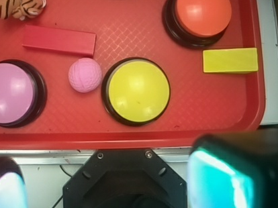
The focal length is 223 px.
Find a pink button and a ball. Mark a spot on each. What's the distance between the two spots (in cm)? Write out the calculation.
Pink button: pixel (7, 93), depth ≈ 25.2 cm
Ball: pixel (84, 74), depth ≈ 24.9 cm
Gap across the image ≈ 9.3 cm
Depth gap = 25.2 − 24.9 = 0.3 cm
Straight-line distance = √(gap across the image² + depth gap²) = √(9.3² + 0.3²) = 9.3 cm
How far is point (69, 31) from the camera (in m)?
0.276
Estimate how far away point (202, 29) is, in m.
0.259
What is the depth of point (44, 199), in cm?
27.9
